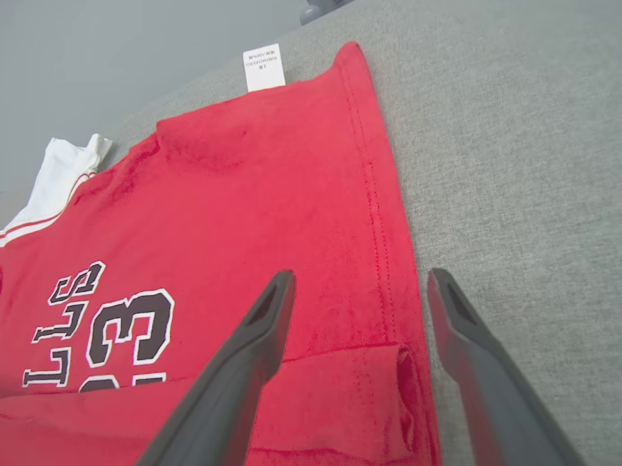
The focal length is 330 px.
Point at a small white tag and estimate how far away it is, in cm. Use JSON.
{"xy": [263, 63], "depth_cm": 21.8}
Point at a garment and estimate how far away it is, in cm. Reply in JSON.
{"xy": [251, 194], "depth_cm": 19.1}
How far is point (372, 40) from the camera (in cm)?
21.7
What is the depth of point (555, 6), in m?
0.167
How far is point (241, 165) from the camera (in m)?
0.203
